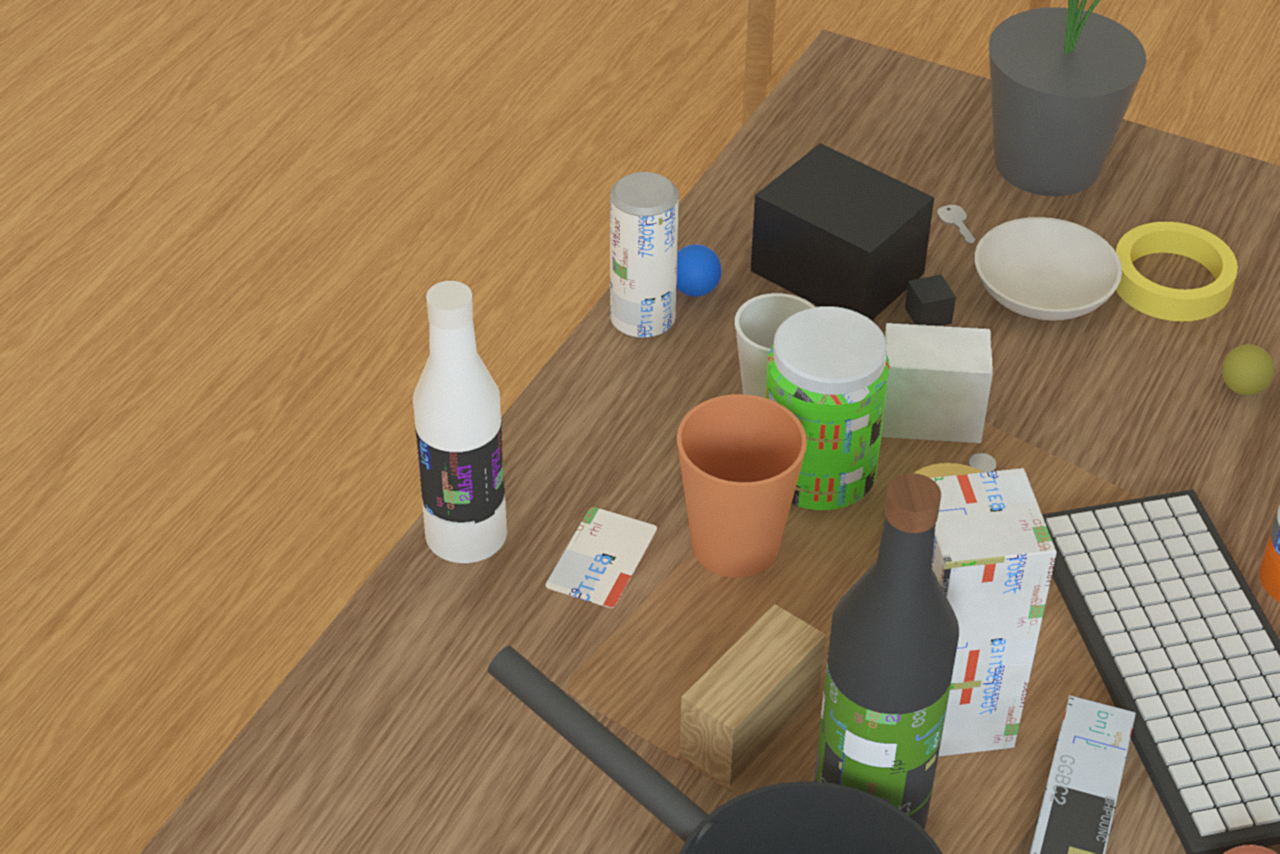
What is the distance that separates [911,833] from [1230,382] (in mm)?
562

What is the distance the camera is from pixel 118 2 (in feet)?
10.551

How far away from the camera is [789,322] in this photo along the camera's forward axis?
5.050ft

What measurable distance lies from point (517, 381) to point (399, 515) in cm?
26.0

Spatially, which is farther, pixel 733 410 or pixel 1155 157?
pixel 1155 157

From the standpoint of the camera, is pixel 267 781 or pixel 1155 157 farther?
pixel 1155 157

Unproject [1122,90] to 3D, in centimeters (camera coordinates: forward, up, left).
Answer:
(177.6, 28.0, -40.1)

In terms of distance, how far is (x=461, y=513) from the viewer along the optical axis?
151.5 cm

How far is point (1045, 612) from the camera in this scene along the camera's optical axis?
4.993 ft

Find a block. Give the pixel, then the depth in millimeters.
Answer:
[751,694], 1389 millimeters

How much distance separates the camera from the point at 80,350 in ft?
8.740

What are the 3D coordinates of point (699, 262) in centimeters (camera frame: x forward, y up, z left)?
(173.4, 13.4, -4.8)

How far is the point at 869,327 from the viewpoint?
5.040ft

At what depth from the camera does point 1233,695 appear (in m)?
1.448

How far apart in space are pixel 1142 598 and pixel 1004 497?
0.768 feet

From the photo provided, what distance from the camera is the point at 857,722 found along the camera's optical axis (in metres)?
1.282

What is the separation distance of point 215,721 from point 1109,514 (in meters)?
1.077

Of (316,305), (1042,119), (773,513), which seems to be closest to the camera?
(773,513)

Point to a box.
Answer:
[937,382]
